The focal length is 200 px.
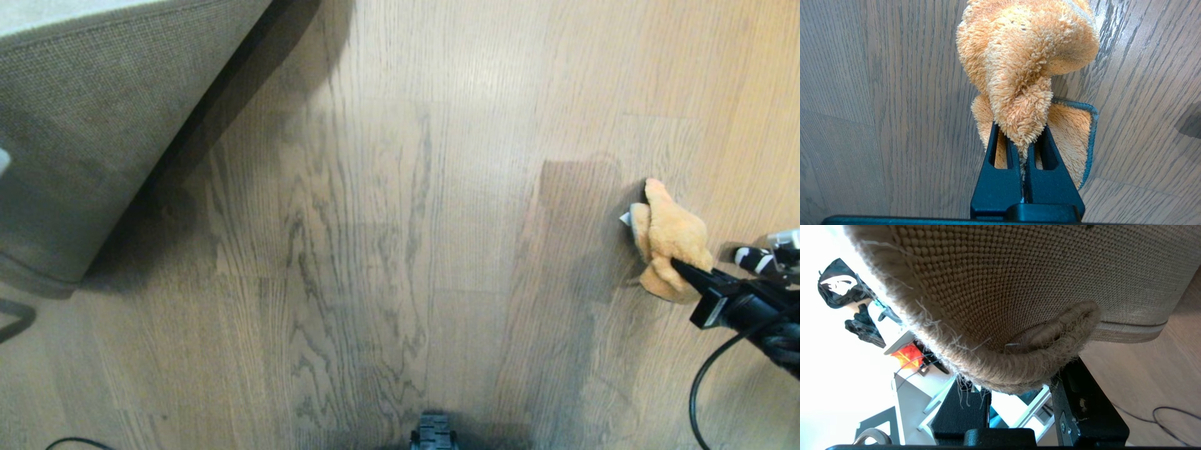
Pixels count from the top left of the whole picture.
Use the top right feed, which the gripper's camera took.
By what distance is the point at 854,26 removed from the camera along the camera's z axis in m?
0.22

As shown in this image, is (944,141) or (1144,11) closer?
(1144,11)

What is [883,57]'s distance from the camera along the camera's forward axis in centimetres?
22.4

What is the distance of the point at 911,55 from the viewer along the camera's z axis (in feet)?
0.71

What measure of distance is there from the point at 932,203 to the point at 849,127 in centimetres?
16.0

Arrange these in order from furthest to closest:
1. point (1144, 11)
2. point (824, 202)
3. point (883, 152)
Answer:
1. point (824, 202)
2. point (883, 152)
3. point (1144, 11)

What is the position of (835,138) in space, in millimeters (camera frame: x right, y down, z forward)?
(-241, 38, 291)

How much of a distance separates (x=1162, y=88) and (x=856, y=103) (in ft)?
1.12

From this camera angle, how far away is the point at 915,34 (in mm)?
207

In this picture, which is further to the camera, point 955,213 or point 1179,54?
point 955,213

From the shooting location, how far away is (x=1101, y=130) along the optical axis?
0.21 meters

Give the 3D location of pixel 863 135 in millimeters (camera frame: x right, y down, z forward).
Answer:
(-191, 32, 277)

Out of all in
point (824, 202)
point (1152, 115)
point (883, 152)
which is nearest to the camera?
point (1152, 115)

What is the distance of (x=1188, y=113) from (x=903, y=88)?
292 mm

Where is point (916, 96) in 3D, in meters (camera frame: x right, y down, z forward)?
(-0.099, -0.018, 0.235)

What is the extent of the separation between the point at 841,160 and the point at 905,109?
0.16m

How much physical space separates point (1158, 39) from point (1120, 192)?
16.6 cm

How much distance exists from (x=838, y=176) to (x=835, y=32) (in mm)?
232

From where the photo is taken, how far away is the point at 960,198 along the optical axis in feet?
0.93

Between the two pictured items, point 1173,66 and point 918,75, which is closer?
point 1173,66

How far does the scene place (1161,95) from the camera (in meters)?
0.18

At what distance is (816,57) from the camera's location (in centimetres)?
24.2

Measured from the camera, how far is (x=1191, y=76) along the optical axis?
173 millimetres
